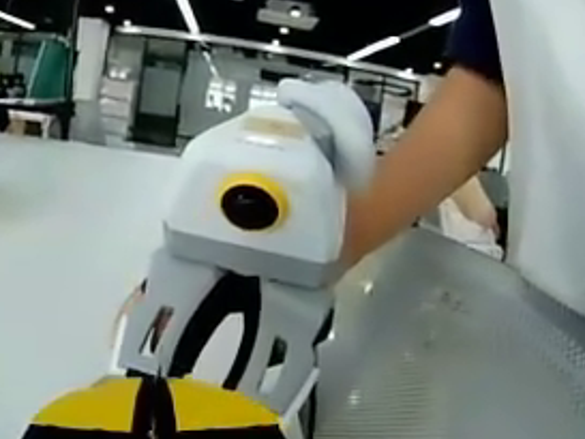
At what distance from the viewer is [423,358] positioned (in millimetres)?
299

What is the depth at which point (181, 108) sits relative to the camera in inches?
184.55

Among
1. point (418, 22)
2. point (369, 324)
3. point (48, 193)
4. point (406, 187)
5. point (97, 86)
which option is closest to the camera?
point (406, 187)

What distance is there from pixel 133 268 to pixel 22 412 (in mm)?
307

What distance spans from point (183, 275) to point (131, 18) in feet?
16.240

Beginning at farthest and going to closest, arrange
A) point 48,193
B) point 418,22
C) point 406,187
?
point 418,22
point 48,193
point 406,187

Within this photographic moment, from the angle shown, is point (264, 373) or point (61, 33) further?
point (61, 33)

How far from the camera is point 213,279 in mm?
192

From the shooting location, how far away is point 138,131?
461.3cm

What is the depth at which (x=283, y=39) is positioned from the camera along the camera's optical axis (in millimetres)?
4863

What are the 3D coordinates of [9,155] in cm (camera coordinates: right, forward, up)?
(-79.2, 108.5, 17.7)

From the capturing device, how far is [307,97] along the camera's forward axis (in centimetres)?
19.3

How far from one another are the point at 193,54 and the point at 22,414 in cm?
486.4

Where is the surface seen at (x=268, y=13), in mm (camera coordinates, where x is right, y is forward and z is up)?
(-160, 4554, 2206)

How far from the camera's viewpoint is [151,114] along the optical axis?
461.4 centimetres

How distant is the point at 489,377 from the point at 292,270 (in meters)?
0.166

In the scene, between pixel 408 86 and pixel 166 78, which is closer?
pixel 166 78

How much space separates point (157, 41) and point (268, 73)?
4.233ft

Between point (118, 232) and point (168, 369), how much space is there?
1.772ft

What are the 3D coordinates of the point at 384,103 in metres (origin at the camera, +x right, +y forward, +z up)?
(1.191, 5.406, 1.370)

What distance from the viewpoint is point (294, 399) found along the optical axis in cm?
16.8

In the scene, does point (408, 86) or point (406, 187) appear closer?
point (406, 187)

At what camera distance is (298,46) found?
493.1 cm
